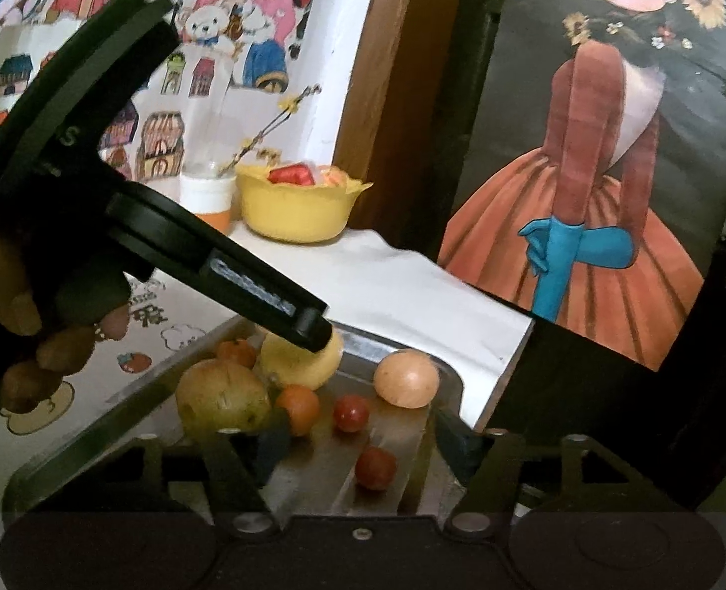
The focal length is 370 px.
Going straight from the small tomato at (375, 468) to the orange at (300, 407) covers 5.9 centimetres.
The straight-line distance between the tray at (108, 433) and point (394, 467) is 17.5 centimetres.
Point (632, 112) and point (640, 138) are 5.5 centimetres apart.
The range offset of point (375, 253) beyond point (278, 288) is 46.1 centimetres.
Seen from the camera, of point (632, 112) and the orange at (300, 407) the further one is point (632, 112).
